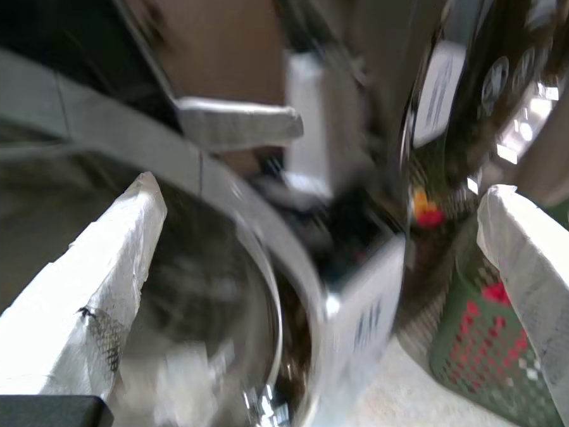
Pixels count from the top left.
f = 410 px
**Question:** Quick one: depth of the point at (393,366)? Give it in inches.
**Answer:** About 32.6 in

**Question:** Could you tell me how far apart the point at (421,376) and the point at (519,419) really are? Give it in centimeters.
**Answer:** About 17.8 cm

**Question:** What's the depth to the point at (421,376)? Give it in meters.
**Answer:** About 0.807 m

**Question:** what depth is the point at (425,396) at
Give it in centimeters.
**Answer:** About 78.3 cm

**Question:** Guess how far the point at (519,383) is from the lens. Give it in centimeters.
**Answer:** About 65.8 cm

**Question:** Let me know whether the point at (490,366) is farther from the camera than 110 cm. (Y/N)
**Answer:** N

